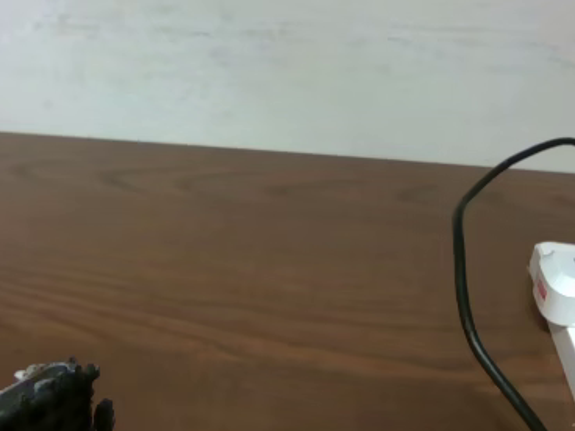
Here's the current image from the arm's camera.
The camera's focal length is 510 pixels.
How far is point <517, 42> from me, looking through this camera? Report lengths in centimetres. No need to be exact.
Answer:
52
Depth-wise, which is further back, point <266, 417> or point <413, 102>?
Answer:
point <413, 102>
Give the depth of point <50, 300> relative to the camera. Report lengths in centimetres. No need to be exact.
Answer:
41
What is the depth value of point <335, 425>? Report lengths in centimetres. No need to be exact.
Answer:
29
